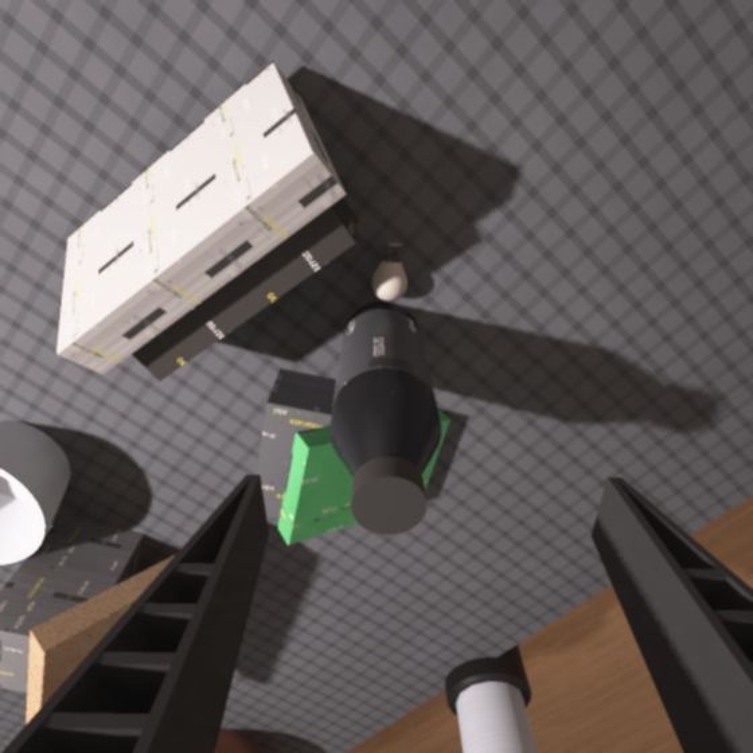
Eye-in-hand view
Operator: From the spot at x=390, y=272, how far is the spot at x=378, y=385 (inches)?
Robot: about 4.1 inches
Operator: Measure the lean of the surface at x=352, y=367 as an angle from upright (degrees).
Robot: about 0°
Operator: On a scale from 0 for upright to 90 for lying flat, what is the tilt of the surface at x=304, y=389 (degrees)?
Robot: about 0°
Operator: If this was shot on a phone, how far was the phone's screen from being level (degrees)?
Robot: about 27°
